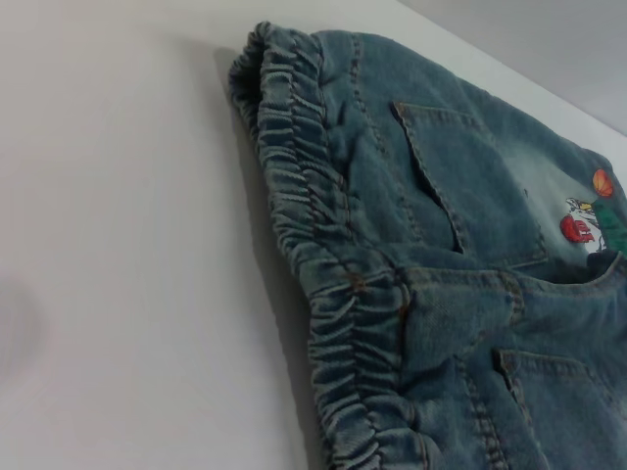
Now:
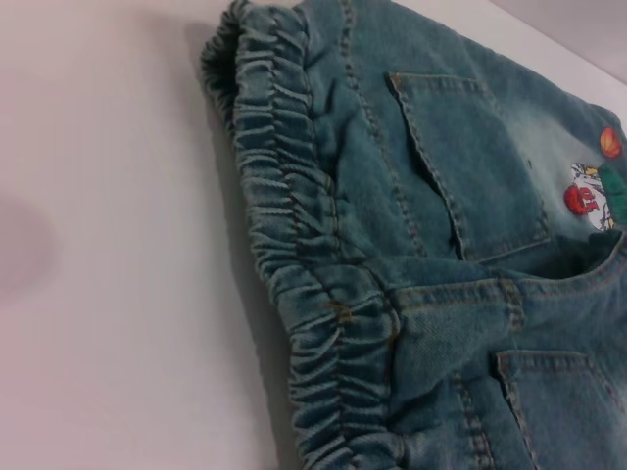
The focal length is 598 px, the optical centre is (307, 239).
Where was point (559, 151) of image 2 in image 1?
[554, 187]
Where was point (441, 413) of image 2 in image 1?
[448, 391]
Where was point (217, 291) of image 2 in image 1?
[241, 266]
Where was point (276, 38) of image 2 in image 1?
[296, 55]
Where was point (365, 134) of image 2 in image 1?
[373, 148]
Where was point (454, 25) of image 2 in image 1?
[451, 72]
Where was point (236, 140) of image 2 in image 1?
[259, 139]
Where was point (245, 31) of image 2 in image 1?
[269, 47]
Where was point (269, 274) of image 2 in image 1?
[291, 248]
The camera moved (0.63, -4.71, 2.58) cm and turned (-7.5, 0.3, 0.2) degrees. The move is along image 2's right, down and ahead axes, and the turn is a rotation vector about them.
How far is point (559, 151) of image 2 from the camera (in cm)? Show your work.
Same point in image 1: (554, 187)
Lens distortion: small
Without the rotation = (554, 187) rotated by (7.5, -0.3, -0.2) degrees = (555, 106)
Shift in y = 106 - 151 = -45 px
Pixels from centre = 106 - 239 = -133 px
Depth = (focal length * move down - pixels from centre * move ahead) / shift = (598 * (-4.71) - (-133) * 2.58) / (-45) = (-2816.58 - (-343.14)) / (-45) = -2473.44 / (-45) = 55.0 cm
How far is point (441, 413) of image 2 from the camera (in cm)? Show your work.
Same point in image 1: (448, 391)
Lens distortion: small
Without the rotation = (448, 391) rotated by (7.5, -0.3, -0.2) degrees = (442, 309)
Shift in y = 309 - 413 = -104 px
Pixels from centre = 309 - 239 = 70 px
Depth = (focal length * move down - pixels from centre * move ahead) / shift = (598 * (-4.71) - 70 * 2.58) / (-104) = (-2816.58 - 180.6) / (-104) = -2997.18 / (-104) = 28.8 cm
